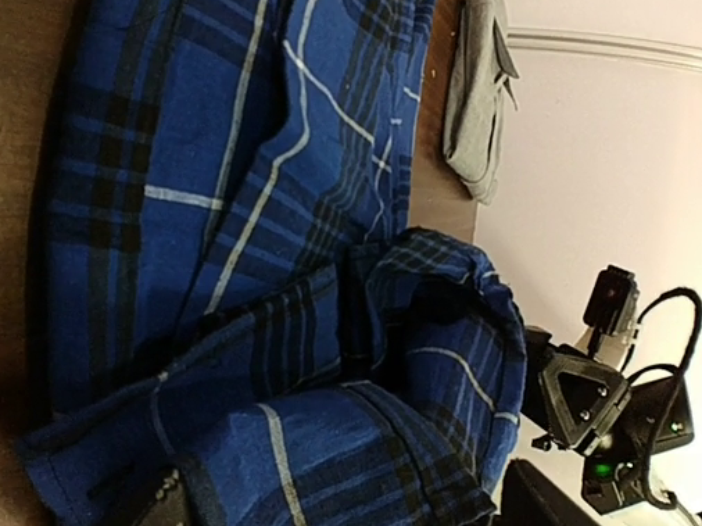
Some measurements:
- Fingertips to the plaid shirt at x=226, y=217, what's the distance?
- roughly 8.7 cm
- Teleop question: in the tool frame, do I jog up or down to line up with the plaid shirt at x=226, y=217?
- up
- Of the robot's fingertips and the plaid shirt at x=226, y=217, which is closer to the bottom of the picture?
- the robot's fingertips
